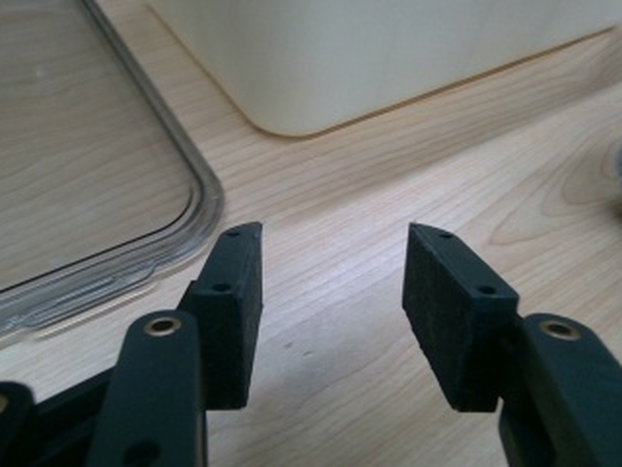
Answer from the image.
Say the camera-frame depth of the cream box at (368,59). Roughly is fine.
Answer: About 174mm.
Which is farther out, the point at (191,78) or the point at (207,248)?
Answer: The point at (191,78).
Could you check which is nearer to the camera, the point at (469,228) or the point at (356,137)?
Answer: The point at (469,228).
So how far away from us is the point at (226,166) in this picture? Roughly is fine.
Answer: About 179mm.
